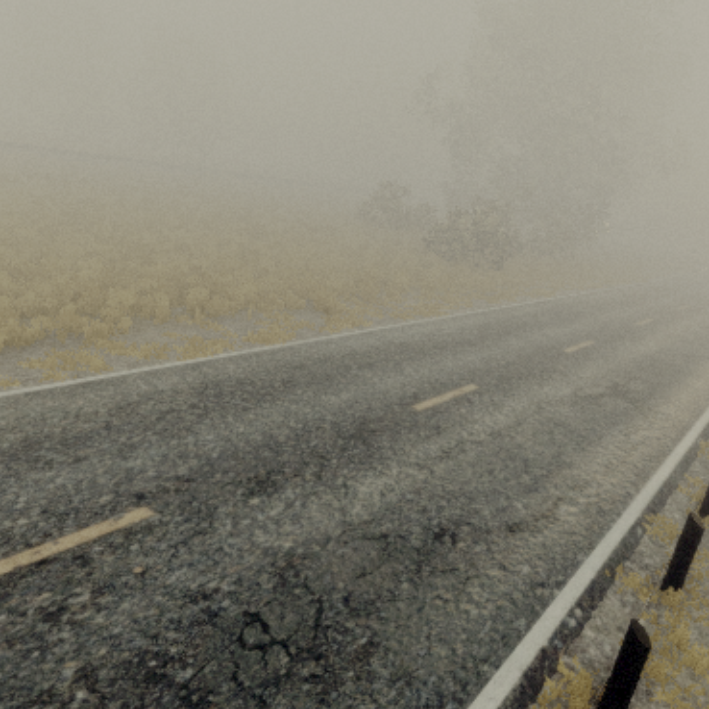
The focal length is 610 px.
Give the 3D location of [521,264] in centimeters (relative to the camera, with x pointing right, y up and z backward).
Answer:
(902, 492, -3288)

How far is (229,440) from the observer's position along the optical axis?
27.0ft

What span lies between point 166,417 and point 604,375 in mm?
10585

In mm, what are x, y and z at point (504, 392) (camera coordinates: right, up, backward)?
(2967, -736, -12130)

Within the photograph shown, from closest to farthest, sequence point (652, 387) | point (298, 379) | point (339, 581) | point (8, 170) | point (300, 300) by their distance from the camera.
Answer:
point (339, 581) → point (298, 379) → point (652, 387) → point (300, 300) → point (8, 170)

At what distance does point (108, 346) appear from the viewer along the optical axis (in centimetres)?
1116

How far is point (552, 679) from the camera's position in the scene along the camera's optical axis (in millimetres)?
5606

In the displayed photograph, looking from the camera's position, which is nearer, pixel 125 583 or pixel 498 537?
pixel 125 583

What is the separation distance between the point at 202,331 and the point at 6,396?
16.7ft

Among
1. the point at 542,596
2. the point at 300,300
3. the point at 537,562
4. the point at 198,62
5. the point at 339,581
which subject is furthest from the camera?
the point at 198,62

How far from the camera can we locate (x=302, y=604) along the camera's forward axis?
18.5 ft

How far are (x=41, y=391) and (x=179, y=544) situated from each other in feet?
13.7

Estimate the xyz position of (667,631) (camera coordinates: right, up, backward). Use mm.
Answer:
(3271, -2874, -6451)

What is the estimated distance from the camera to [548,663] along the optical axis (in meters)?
5.71

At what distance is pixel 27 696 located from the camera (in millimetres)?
4293

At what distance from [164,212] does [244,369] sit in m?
17.9

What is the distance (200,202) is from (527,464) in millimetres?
27634

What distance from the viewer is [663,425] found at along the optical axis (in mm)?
12304

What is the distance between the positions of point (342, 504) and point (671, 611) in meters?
3.87

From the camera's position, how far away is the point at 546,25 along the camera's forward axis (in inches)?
1355

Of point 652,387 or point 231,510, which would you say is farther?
point 652,387

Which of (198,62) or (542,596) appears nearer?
(542,596)

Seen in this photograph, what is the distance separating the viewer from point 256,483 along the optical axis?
24.1 feet
